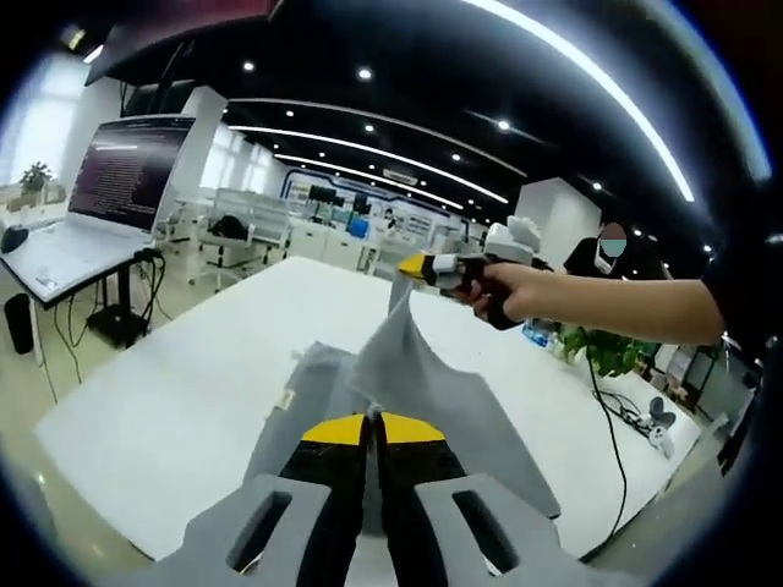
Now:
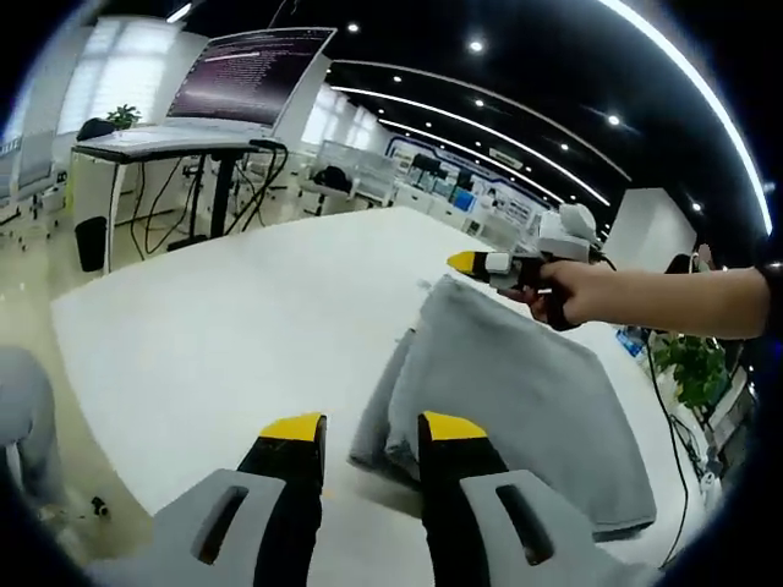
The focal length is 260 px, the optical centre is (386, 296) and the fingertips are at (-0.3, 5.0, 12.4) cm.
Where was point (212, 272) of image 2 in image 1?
[137, 384]
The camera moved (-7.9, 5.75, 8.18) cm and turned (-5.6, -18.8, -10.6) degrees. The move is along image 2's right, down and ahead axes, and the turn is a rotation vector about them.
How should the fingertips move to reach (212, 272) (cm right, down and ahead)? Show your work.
Same point in image 1: (137, 384)
Lens distortion: too large to triangulate
Estimated depth ≈ 20.5 cm
Right of the camera ≈ -16.4 cm
Down from the camera ≈ -2.3 cm
From the fingertips = (right, down, depth) - fingertips = (-16.4, -2.3, 20.5) - (-0.3, 5.0, 12.4) = (-16.1, -7.3, 8.1) cm
If I closed now, would that point be between the fingertips? no
